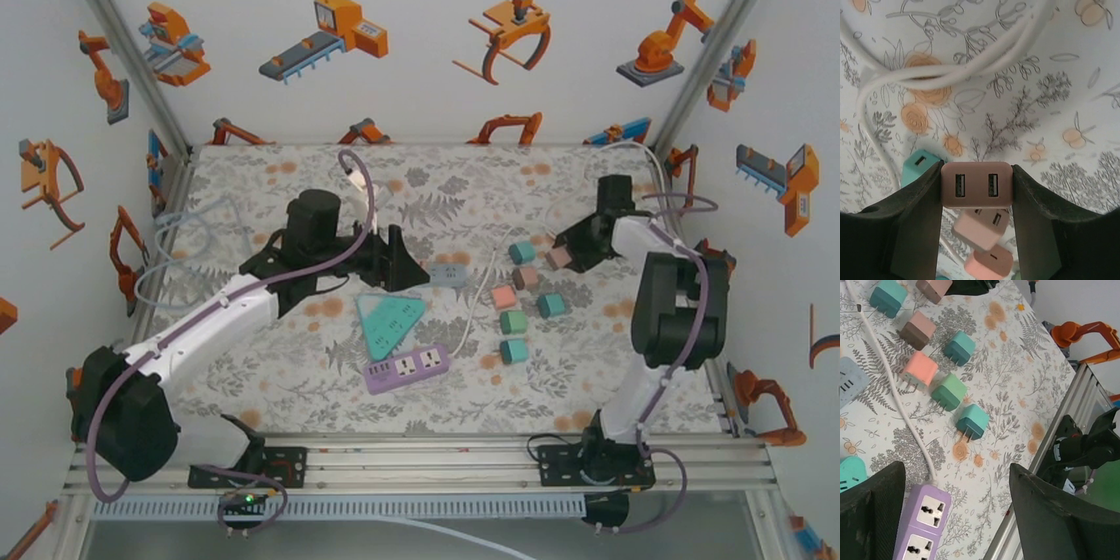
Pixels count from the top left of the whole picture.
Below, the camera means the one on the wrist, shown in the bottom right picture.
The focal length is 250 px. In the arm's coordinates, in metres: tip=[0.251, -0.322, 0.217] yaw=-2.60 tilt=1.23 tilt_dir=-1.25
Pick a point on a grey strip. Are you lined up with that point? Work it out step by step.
Grey strip: at (848, 384)
Going straight down, the gripper lands at: (869, 490)
Offset right in the image ≈ -0.047 m
Offset up in the image ≈ 0.122 m
Image right, in the arm's axes = (cos(yaw), sin(yaw)) = (cos(-2.60), sin(-2.60)) = (-0.857, -0.516)
Image up, in the arm's axes = (-sin(yaw), cos(yaw)) = (0.516, -0.857)
Move = offset right × image right + offset up × image up = -0.047 × (-0.857, -0.516) + 0.122 × (0.516, -0.857) = (0.103, -0.080) m
Goal = tip + move = (0.251, -0.322) + (0.103, -0.080) = (0.354, -0.402) m
Distance to move = √(0.103² + (-0.080)²) = 0.130 m
Lined up (within 0.02 m)? 0.130 ≥ 0.02, so no
